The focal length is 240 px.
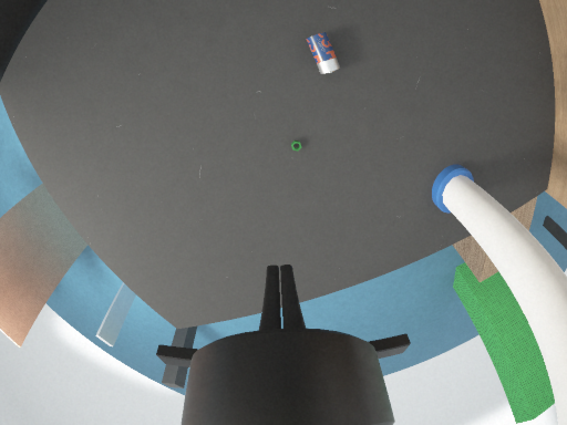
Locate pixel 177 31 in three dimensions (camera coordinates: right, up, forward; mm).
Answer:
(-139, 238, 227)

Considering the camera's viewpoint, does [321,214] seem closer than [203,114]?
No

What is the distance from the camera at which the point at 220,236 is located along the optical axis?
40.5 centimetres

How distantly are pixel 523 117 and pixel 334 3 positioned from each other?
0.422 m

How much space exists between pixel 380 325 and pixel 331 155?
2.428 metres

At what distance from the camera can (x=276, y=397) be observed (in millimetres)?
43

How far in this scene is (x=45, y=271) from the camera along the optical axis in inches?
38.06

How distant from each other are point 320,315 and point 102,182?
2.028 meters

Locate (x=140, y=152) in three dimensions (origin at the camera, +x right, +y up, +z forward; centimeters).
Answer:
(-22.4, 9.4, 31.7)

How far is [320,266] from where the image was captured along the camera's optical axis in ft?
1.469

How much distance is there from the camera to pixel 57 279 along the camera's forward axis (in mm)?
1034

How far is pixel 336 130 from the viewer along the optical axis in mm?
310

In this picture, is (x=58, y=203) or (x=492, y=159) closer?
(x=492, y=159)

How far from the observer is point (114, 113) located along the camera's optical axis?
27.9cm

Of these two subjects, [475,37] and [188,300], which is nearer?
[475,37]

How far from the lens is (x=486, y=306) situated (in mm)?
1296

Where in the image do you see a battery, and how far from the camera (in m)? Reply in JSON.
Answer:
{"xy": [323, 53], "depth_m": 0.233}

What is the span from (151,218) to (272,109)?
284 mm
